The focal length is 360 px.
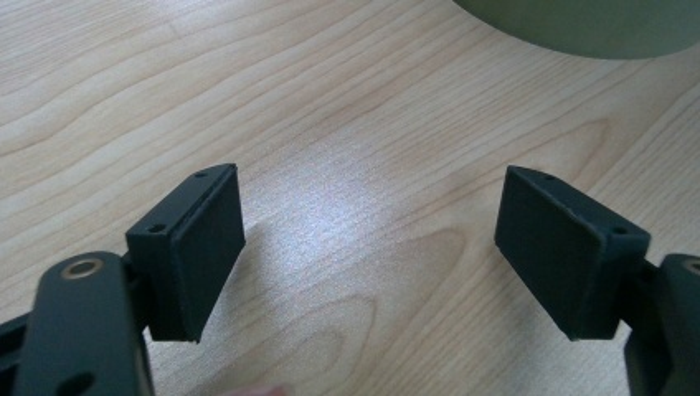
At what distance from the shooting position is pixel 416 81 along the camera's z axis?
14.2 cm

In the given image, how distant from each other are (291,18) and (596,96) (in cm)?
13.0

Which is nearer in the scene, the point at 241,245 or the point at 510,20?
the point at 241,245

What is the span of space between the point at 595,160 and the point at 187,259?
0.453 ft

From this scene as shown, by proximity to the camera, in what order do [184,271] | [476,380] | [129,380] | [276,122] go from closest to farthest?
[129,380] → [184,271] → [476,380] → [276,122]

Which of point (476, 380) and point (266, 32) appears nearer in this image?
point (476, 380)

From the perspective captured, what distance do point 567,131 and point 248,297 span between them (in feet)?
0.42

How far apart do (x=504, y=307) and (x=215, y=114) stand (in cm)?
11.7

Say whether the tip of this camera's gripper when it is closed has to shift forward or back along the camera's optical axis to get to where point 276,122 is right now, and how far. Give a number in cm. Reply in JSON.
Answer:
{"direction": "forward", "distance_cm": 2.3}

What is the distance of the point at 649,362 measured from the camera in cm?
6.2

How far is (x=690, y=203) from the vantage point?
125 mm

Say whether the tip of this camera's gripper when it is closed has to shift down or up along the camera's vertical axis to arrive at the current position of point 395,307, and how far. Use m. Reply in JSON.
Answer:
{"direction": "down", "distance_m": 0.037}

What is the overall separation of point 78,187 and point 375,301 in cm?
10.3

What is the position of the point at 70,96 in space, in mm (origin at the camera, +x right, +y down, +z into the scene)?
(-103, -38, 131)

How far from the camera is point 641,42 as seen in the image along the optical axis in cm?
14.4

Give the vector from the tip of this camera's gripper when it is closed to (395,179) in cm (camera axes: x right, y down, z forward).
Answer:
(1.1, -0.2, 1.6)

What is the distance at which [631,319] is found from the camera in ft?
0.22

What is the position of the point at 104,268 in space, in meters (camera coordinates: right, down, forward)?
(-0.046, 0.013, 0.066)

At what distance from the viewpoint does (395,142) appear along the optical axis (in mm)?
129

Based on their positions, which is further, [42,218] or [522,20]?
[522,20]

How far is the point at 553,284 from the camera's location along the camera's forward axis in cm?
8.0

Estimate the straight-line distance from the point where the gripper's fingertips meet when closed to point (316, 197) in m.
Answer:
0.02

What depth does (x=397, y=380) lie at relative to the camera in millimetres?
97

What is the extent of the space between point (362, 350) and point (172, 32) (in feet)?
0.47

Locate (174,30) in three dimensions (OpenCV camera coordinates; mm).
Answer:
(-73, -69, 147)

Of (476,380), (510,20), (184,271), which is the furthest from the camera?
(510,20)

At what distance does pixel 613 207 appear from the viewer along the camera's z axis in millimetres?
123
